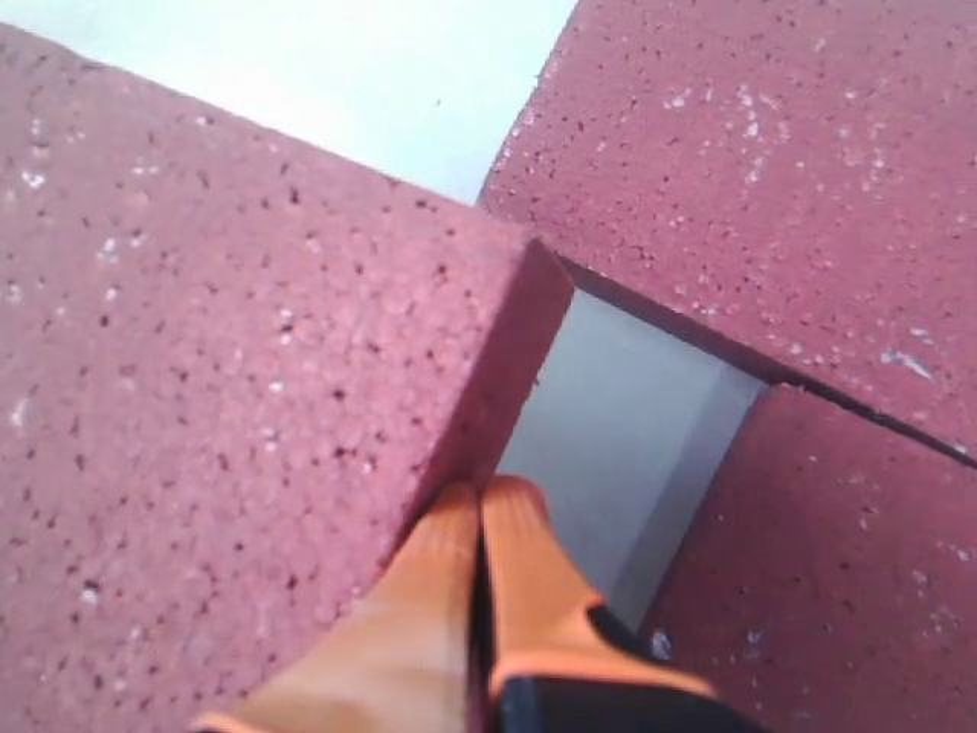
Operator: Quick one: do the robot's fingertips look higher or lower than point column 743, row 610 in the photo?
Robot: higher
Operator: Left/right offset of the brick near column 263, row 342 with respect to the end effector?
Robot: left: 0.033 meters
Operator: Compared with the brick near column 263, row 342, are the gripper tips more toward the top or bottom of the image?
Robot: bottom
